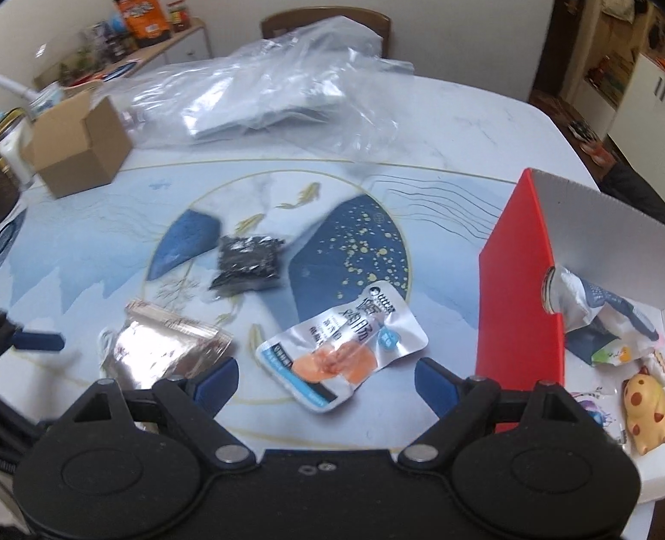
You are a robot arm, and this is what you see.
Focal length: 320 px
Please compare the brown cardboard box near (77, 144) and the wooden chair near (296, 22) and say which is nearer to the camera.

the brown cardboard box

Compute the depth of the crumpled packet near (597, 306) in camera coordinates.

173 millimeters

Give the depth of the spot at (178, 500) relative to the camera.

37 millimeters

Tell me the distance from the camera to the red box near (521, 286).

174 millimeters

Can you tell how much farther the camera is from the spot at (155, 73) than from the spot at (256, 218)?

116 millimeters

